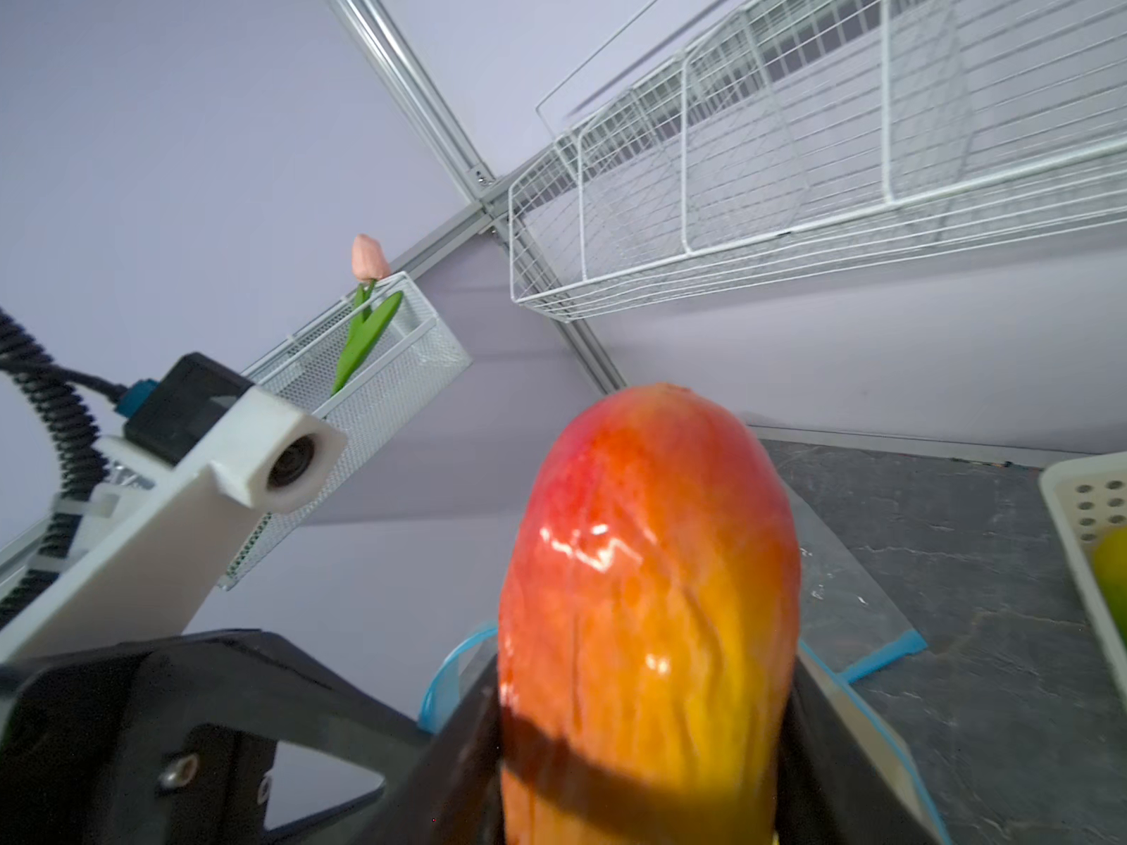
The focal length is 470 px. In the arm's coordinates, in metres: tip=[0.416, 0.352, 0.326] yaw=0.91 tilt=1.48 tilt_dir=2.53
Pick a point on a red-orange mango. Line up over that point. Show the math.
Red-orange mango: pixel (653, 571)
Spot straight below the gripper: (638, 682)
Error right in the image ≈ 0.023 m
Error up in the image ≈ -0.009 m, after correcting for the viewing angle (in raw pixels, the point is above the landing spot)
Image right, in the arm's axes = (cos(yaw), sin(yaw)) = (cos(0.91), sin(0.91)) = (0.614, 0.790)
Image up, in the arm's axes = (-sin(yaw), cos(yaw)) = (-0.790, 0.614)
Move = error right × image right + error up × image up = 0.023 × (0.614, 0.790) + (-0.009) × (-0.790, 0.614) = (0.021, 0.013) m
Target = tip + move = (0.416, 0.352) + (0.021, 0.013) = (0.437, 0.365) m
Distance to move = √(0.021² + 0.013²) = 0.025 m
Lined up to begin with (within 0.02 m)? 0.025 ≥ 0.02, so no
